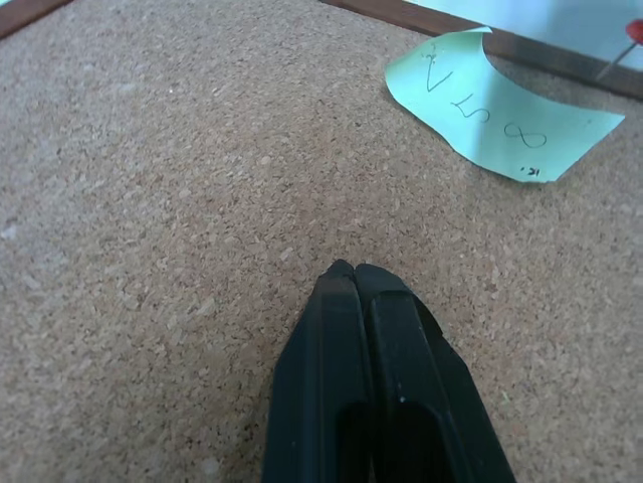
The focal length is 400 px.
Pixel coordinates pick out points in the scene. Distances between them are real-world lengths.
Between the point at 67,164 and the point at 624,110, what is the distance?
0.661 ft

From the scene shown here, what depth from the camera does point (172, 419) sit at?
0.281 ft

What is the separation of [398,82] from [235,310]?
0.355ft

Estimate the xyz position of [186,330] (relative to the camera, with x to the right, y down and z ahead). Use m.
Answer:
(-0.033, 0.021, 0.096)

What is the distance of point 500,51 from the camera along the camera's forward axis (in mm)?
168

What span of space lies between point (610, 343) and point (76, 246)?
143 millimetres

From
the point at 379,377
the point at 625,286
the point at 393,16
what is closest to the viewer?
the point at 379,377

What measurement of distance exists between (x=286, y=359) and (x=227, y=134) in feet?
0.293

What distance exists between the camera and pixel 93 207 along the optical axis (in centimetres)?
11.4

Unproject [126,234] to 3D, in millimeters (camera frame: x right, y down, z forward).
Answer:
(-55, -3, 110)

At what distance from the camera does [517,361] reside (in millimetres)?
97

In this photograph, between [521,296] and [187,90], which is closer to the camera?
[521,296]

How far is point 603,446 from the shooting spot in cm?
8.7

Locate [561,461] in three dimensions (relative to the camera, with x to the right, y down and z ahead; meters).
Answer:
(0.052, 0.047, 0.085)

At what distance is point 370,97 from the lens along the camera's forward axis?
149mm

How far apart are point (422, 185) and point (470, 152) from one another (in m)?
0.024

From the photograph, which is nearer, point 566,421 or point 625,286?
point 566,421

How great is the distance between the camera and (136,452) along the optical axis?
0.268ft

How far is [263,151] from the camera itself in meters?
0.130

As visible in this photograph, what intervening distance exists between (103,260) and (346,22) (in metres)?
0.143

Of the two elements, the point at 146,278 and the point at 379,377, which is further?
the point at 146,278

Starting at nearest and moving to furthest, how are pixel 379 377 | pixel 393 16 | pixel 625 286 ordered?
1. pixel 379 377
2. pixel 625 286
3. pixel 393 16

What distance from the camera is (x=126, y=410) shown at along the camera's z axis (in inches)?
3.38
